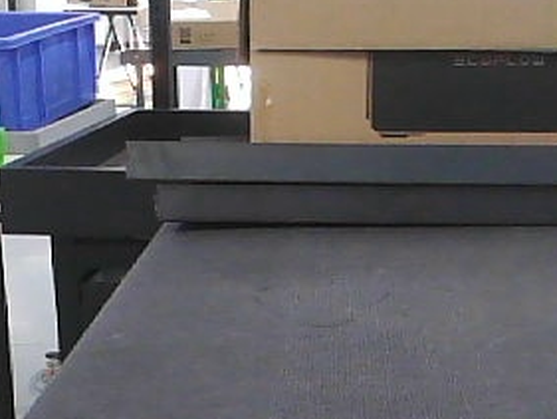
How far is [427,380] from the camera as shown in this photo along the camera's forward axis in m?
0.60

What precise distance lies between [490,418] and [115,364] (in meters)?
0.25

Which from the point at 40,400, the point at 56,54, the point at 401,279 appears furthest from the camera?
the point at 56,54

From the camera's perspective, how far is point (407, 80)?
3.177ft

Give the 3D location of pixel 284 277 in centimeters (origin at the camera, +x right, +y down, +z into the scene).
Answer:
(0.5, 5.7, 82.0)

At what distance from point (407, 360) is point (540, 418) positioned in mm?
109

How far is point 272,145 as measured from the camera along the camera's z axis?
0.95 metres

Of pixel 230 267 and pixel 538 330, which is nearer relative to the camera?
pixel 538 330

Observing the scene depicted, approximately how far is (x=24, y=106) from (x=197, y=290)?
89.5cm

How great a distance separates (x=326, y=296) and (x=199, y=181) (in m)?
0.26

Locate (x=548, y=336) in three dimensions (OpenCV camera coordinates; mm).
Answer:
(183, 86, 661)

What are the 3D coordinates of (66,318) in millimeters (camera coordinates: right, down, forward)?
(-333, 172, 1530)

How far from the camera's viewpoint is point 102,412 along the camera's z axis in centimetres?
57.3

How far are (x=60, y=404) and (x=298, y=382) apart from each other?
0.15m

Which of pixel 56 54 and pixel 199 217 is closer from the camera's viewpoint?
pixel 199 217

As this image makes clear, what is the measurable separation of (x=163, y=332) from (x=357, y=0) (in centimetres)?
41.3

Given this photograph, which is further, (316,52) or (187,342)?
(316,52)

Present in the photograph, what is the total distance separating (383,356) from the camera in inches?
25.23

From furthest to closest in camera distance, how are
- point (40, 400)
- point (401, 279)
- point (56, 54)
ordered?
point (56, 54) > point (401, 279) > point (40, 400)

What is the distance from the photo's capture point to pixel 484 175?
0.95m

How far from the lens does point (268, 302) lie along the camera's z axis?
0.76m

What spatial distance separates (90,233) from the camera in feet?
4.63

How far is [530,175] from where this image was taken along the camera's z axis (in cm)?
94.9
